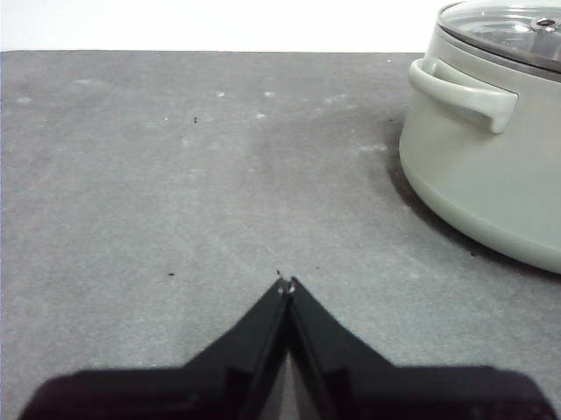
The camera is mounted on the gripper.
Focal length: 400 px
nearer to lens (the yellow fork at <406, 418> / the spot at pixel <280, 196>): not in the image
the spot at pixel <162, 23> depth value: 650 millimeters
